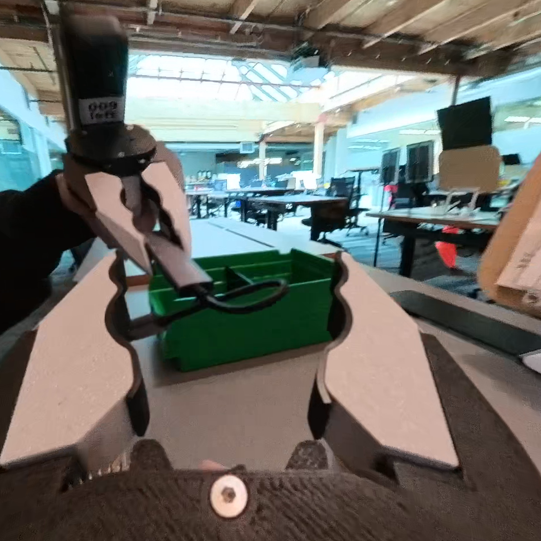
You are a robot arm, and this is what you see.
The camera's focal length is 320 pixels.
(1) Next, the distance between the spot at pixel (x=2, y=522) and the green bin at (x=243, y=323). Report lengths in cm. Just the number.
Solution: 35.8
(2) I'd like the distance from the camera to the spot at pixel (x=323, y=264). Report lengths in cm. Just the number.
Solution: 56.1
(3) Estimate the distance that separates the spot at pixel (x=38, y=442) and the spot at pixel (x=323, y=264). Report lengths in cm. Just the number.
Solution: 52.4
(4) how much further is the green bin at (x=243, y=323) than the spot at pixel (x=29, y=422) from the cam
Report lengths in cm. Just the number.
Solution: 34.3
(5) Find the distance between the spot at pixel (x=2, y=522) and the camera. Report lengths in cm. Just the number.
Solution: 4.3
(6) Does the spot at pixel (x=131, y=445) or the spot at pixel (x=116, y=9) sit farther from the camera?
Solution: spot at pixel (x=116, y=9)
